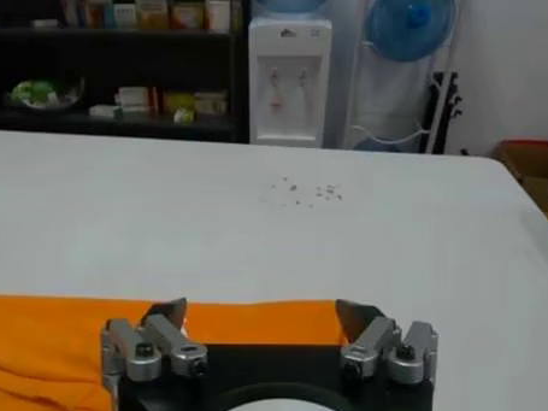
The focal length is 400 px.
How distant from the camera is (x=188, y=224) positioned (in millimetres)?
523

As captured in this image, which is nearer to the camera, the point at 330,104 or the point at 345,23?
the point at 345,23

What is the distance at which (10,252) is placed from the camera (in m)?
0.462

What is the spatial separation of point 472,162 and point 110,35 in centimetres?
148.1

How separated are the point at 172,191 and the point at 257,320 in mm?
285

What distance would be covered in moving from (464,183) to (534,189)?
1238mm

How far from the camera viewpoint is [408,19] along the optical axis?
4.243 ft

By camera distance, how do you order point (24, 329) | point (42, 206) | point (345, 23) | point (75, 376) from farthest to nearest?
point (345, 23) > point (42, 206) > point (24, 329) > point (75, 376)

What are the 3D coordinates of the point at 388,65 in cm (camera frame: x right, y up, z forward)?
(49.4, 60.7, 179.6)

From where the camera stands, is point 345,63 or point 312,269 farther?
point 345,63

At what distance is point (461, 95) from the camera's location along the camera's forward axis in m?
1.838

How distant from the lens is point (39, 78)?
6.375 feet

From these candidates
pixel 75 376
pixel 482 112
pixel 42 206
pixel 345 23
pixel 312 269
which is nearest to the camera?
pixel 75 376

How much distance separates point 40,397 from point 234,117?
1.529 m

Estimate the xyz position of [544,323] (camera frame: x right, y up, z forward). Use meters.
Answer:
(0.258, -0.113, 0.397)

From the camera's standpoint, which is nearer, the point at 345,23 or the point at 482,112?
the point at 345,23

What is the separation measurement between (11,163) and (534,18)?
1900 millimetres

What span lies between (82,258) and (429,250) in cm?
41.4

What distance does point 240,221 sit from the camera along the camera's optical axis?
532mm

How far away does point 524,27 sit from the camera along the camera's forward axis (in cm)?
167.9

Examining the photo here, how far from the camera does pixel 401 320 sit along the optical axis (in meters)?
0.394

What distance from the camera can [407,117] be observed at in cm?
189.7

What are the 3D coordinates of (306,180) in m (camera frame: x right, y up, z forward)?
(0.049, 0.039, 0.631)
